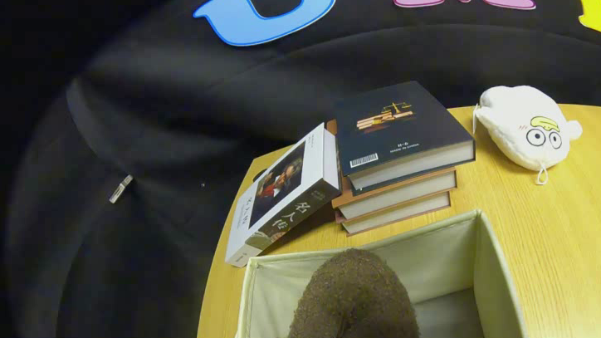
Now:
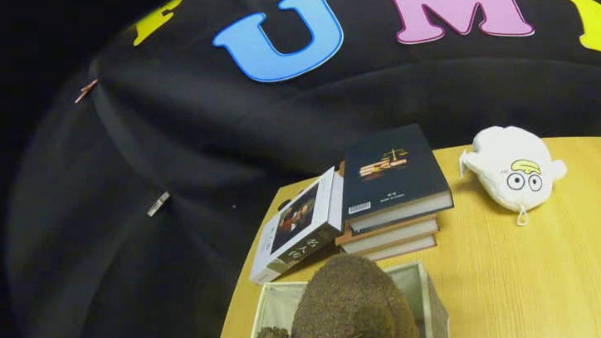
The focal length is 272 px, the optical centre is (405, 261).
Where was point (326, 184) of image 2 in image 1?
[316, 141]
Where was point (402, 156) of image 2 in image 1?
[406, 108]
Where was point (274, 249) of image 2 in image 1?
[253, 221]
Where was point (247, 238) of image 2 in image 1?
[219, 218]
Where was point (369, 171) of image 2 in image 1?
[369, 124]
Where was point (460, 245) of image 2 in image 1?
[477, 205]
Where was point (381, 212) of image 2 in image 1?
[390, 164]
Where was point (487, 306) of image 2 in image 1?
[519, 273]
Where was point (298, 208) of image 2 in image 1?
[281, 171]
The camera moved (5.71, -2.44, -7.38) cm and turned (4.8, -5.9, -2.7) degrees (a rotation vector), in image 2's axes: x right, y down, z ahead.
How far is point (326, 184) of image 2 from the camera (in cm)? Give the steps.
In image 1: (316, 141)
Lens distortion: too large to triangulate
Depth by eye ≈ 47.8 cm
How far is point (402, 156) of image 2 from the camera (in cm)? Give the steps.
In image 1: (406, 108)
Lens distortion: too large to triangulate
Depth by eye ≈ 46.1 cm
